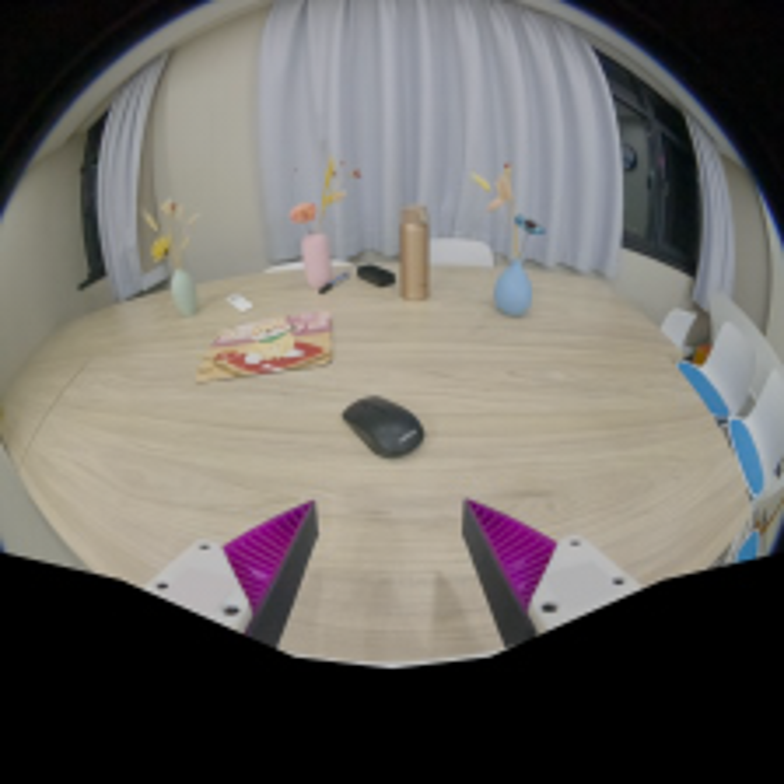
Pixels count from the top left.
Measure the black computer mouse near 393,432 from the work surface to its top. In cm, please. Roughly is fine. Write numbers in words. Three centimetres.
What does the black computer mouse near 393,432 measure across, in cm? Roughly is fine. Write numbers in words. Six centimetres.
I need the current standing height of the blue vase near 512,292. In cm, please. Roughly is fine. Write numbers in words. Ten centimetres.
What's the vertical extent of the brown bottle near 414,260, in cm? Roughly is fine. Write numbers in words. Twenty centimetres.
